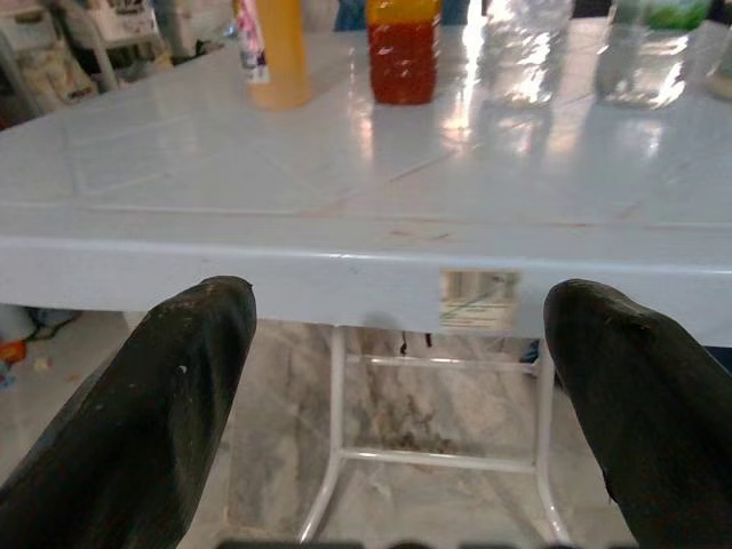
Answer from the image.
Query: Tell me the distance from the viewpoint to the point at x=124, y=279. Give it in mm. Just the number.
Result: 221
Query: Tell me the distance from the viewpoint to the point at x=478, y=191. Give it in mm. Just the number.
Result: 249
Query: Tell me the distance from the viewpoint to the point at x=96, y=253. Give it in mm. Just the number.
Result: 220
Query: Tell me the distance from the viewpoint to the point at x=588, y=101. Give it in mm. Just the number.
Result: 361
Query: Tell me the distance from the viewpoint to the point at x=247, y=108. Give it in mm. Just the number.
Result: 430
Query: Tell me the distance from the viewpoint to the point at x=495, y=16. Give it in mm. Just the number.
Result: 346
